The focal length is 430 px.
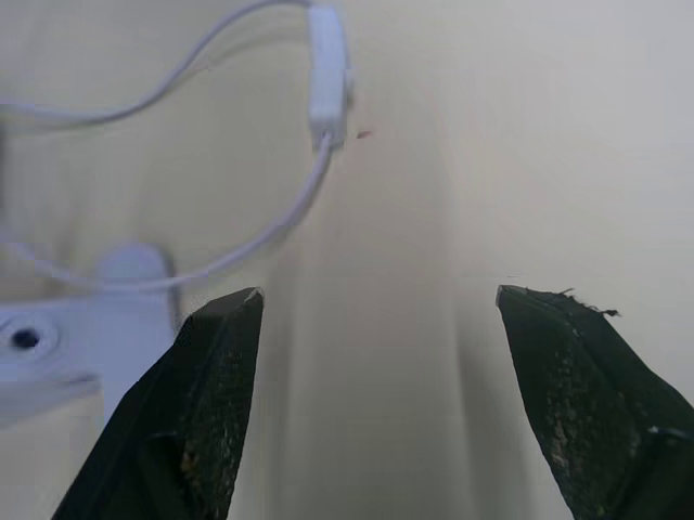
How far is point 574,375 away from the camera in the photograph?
0.07m

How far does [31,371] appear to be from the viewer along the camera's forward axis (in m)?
0.13

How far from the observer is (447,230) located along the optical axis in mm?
162

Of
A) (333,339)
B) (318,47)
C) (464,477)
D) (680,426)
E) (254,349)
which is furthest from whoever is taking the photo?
(318,47)

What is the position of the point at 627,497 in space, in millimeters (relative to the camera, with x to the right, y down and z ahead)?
(41, 35, 62)

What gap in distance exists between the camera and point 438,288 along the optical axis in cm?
15.3

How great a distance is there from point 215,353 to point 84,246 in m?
0.15

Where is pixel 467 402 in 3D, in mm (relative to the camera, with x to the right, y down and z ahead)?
(38, 44, 134)

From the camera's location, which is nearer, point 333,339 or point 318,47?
point 333,339

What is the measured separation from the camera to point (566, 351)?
0.07 metres

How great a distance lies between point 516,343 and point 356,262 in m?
0.08

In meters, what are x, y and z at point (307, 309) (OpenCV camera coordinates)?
(-0.015, 0.018, 0.158)

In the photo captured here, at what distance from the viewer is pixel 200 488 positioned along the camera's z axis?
2.50 inches

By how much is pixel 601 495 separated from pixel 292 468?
94mm

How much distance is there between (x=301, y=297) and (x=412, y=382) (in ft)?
0.17

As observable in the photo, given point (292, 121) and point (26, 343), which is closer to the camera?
point (26, 343)

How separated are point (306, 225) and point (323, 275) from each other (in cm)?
2.3

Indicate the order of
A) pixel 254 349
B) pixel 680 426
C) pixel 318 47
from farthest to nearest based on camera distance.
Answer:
pixel 318 47
pixel 254 349
pixel 680 426

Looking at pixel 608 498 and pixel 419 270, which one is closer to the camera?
pixel 608 498

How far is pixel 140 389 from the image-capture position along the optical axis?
0.213 feet

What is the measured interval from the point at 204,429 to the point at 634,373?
6.6cm

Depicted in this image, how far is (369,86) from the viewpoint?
195 millimetres

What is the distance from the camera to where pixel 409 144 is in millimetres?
180
